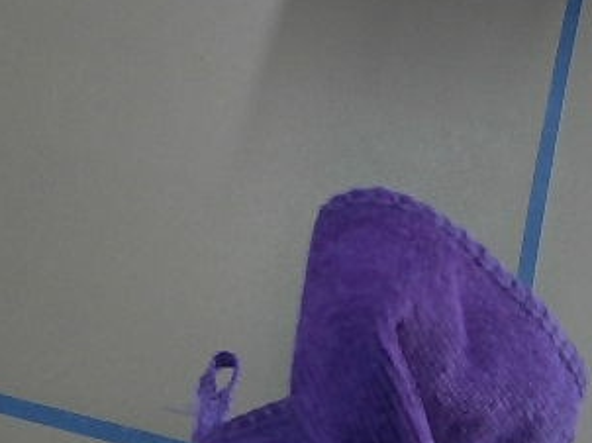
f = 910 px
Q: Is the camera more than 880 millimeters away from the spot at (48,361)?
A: nope
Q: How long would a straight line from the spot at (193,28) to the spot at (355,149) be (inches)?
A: approx. 5.4 inches
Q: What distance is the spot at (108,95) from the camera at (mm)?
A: approx. 570 millimeters
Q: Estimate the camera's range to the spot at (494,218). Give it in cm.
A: approx. 53.8 centimeters
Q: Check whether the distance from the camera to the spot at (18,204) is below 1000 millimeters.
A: yep
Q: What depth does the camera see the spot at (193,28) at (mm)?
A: approx. 597 millimeters
